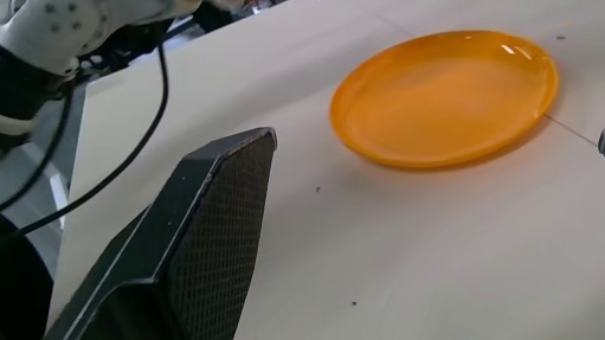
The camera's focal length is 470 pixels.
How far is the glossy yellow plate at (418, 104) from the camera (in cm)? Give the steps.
True size: about 18.9 cm
Opposite edges: (333, 124), (557, 74)
Size in the image = sqrt((557 - 333)^2 + (124 - 74)^2) = 230 px
Depth = focal length * true size / size in the image = 470 * 18.9 / 230 = 38.6 cm
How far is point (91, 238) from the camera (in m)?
0.376
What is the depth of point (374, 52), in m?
0.531
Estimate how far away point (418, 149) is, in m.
0.360
